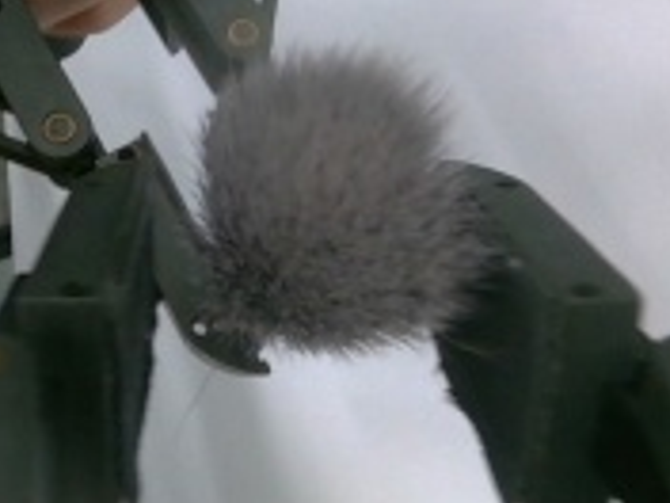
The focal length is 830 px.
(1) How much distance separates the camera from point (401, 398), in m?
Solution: 0.243 meters
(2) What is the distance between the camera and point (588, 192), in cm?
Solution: 26.5 centimeters
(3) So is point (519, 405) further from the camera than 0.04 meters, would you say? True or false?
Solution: True
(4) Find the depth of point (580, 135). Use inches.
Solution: 10.8 inches
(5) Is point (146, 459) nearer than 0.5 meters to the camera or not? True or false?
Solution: True
